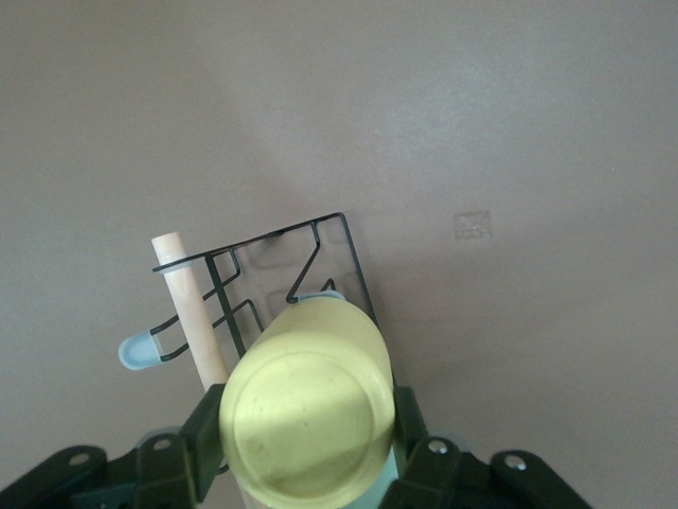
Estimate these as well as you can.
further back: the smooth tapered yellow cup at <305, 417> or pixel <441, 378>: pixel <441, 378>
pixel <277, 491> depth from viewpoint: 5 inches
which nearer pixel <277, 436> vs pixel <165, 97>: pixel <277, 436>
